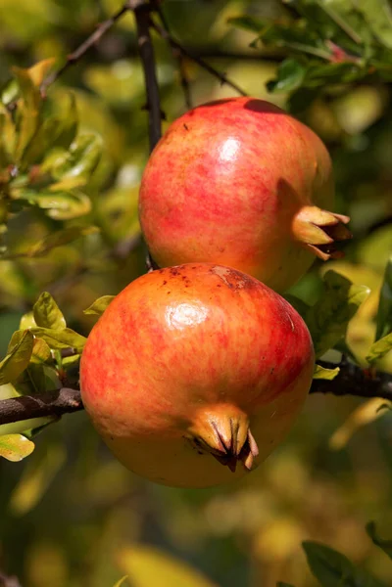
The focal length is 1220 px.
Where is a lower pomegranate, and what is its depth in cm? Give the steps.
Position in the image: (196, 374)
Edge pixels: (96, 427), (300, 317)
Apparent size = sqrt((300 - 96)^2 + (427 - 317)^2) = 232 px
Actual size ≈ 8.4 cm
Distance from the camera = focal length * actual size / apparent size = 1220 * 8.4 / 232 = 44.2 cm
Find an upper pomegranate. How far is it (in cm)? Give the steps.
Position in the image: (241, 192)
Edge pixels: (147, 166), (347, 221)
Apparent size = sqrt((347 - 147)^2 + (221 - 166)^2) = 207 px
Actual size ≈ 8.3 cm
Distance from the camera = focal length * actual size / apparent size = 1220 * 8.3 / 207 = 48.9 cm
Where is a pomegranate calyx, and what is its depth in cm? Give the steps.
Position in the image: (225, 438)
Edge pixels: (197, 420), (255, 457)
Apparent size = sqrt((255 - 197)^2 + (457 - 420)^2) = 69 px
Actual size ≈ 2.5 cm
Distance from the camera = focal length * actual size / apparent size = 1220 * 2.5 / 69 = 44.2 cm
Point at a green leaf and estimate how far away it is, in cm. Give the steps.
Position in the image: (333, 311)
Edge pixels: (316, 357), (348, 280)
Apparent size = sqrt((348 - 316)^2 + (357 - 280)^2) = 83 px
Actual size ≈ 3.6 cm
Distance from the camera = focal length * actual size / apparent size = 1220 * 3.6 / 83 = 52.9 cm
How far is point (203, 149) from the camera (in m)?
0.492
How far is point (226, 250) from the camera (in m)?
0.483
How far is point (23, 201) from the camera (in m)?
0.569
